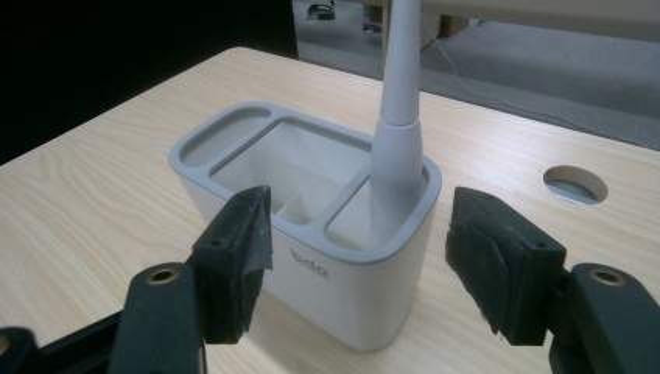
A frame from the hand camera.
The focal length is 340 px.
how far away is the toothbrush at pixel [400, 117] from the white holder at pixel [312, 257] 7.0 centimeters
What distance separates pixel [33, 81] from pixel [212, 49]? 54.2 centimeters
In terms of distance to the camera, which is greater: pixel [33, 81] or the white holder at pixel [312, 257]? pixel [33, 81]
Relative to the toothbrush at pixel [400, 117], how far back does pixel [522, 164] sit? 19.4 centimeters
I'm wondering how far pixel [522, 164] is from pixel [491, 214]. 29.0 centimeters
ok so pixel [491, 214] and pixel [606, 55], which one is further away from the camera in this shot pixel [606, 55]
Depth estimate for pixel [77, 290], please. 27.0 centimeters
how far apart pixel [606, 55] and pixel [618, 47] 13.1 centimeters
